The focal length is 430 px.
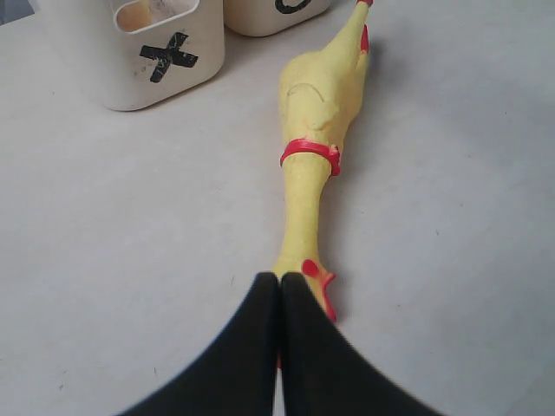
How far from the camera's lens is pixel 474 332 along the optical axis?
315 millimetres

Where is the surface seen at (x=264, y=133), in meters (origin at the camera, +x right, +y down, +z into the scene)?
(-0.012, -0.056, 0.436)

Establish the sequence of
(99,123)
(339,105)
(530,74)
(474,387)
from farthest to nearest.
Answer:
(530,74) > (99,123) > (339,105) > (474,387)

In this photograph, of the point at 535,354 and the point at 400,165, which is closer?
the point at 535,354

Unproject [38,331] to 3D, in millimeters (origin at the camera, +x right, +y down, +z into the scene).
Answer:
(-174, 105, 315)

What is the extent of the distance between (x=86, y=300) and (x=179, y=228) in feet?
0.291

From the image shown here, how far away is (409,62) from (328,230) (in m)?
0.256

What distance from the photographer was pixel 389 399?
6.3 cm

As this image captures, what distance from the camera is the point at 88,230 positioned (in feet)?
1.201

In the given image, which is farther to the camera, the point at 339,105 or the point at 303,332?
the point at 339,105

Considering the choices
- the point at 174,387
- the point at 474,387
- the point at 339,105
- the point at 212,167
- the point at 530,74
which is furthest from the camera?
the point at 530,74

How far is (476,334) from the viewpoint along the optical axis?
31.4 cm

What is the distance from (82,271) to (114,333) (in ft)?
0.201

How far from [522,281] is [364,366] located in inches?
12.71

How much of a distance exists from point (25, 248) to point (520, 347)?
15.37 inches

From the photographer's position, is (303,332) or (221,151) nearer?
(303,332)

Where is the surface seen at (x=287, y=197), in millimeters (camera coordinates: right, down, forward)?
(9, 7, 339)

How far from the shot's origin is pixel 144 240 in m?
0.361

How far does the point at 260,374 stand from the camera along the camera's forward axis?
7.0 cm

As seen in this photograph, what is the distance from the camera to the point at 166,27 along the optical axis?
395 millimetres

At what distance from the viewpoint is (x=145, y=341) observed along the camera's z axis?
0.311m

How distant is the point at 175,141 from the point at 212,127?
0.041m

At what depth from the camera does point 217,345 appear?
79 millimetres
